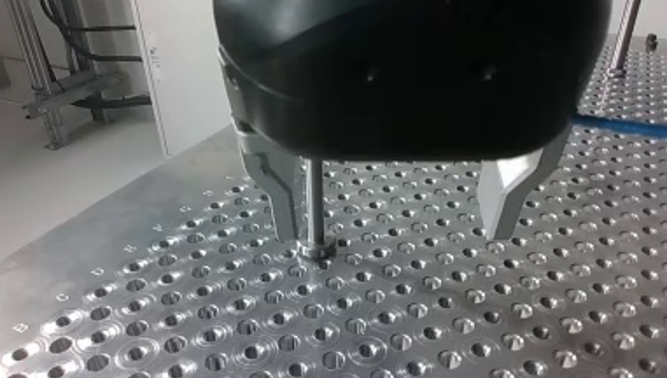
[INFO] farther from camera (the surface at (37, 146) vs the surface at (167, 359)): surface at (37, 146)
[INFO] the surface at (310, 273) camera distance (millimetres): 249
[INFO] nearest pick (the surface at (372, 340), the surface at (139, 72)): surface at (372, 340)
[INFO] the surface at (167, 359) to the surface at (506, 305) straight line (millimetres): 142
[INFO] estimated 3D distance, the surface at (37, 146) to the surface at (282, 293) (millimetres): 1936
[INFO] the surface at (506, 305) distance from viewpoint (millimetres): 229
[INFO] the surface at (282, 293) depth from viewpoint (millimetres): 239
